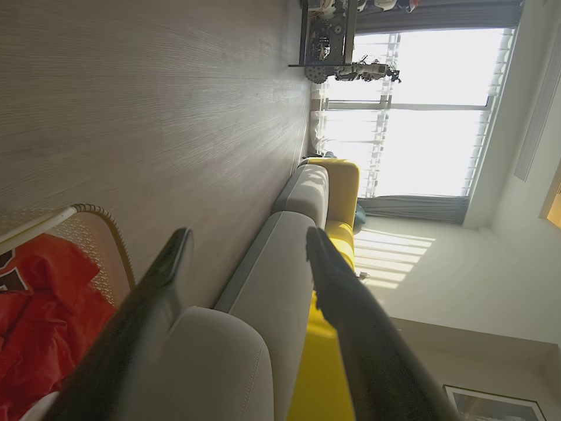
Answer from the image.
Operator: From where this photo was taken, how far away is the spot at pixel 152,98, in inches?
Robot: roughly 26.5 in
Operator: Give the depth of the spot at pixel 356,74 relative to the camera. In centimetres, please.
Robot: roughly 306.4 cm
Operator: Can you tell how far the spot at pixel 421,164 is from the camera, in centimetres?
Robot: roughly 387.3 cm
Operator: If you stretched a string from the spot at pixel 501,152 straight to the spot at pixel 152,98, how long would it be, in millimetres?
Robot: roughly 4176 mm
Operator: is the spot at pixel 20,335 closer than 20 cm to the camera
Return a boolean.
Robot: false
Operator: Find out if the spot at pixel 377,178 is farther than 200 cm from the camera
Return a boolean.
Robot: true
